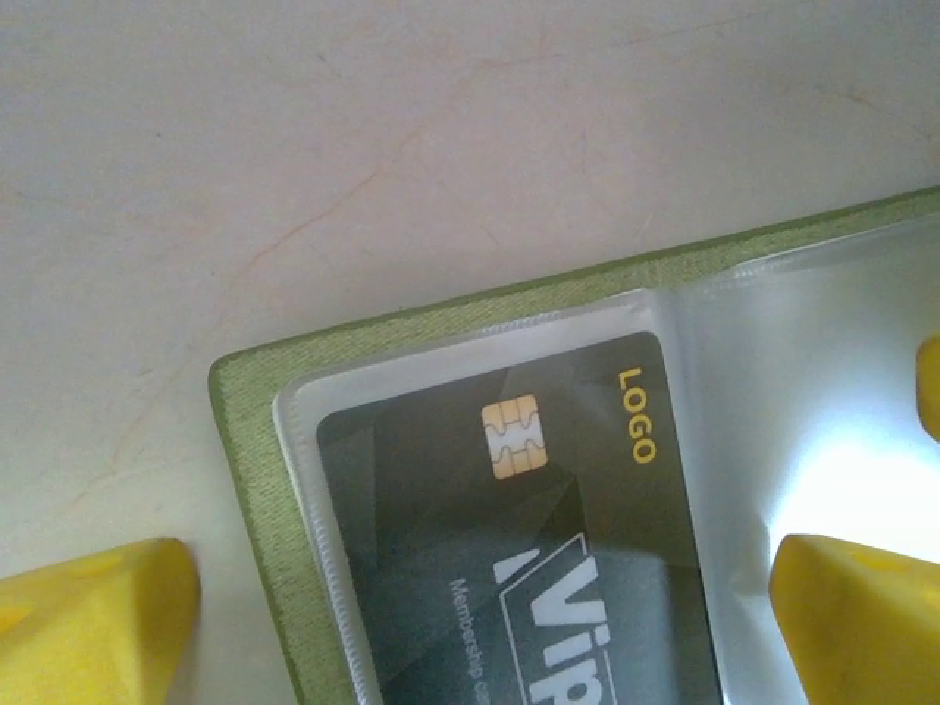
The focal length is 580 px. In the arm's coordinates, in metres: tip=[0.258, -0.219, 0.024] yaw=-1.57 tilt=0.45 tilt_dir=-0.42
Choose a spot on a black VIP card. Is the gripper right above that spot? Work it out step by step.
Black VIP card: at (558, 514)
Where the gripper would land: (480, 566)
Gap right in the picture ≈ 0.010 m
Gap up in the picture ≈ 0.010 m
Picture right, in the arm's axes = (cos(yaw), sin(yaw)) = (cos(-1.57), sin(-1.57)) = (0.001, -1.000)
Picture up, in the arm's axes = (-sin(yaw), cos(yaw)) = (1.000, 0.001)
Move = gap right * picture right + gap up * picture up = 0.010 * (0.001, -1.000) + 0.010 * (1.000, 0.001) = (0.010, -0.010) m
Goal = tip + move = (0.258, -0.219) + (0.010, -0.010) = (0.268, -0.229) m
Distance to move = sqrt(0.010^2 + (-0.010)^2) = 0.014 m
Lined up (within 0.02 m)? 0.014 < 0.02, so yes
